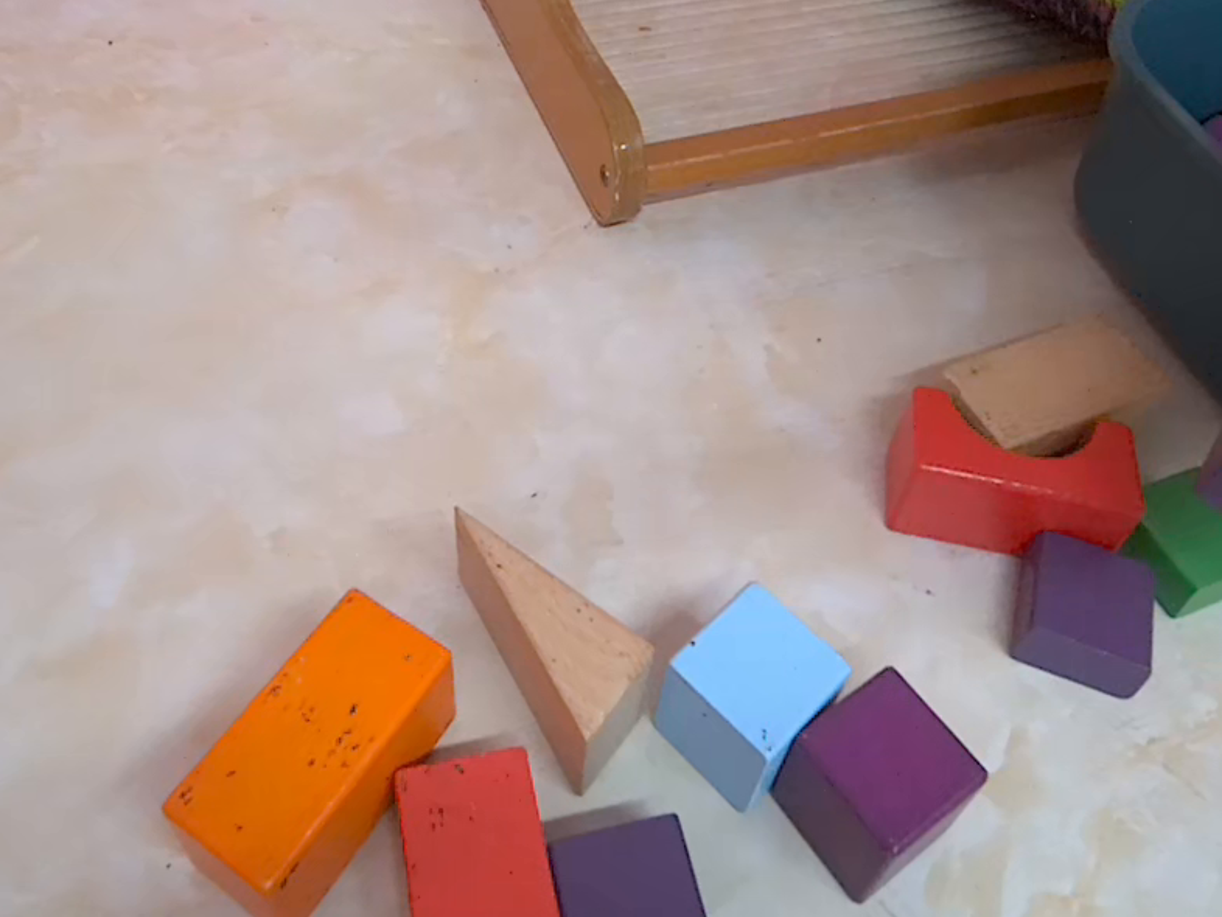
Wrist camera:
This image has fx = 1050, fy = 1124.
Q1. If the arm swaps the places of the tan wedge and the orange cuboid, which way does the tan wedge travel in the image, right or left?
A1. Left

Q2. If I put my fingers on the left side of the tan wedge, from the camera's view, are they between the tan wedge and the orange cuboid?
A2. Yes

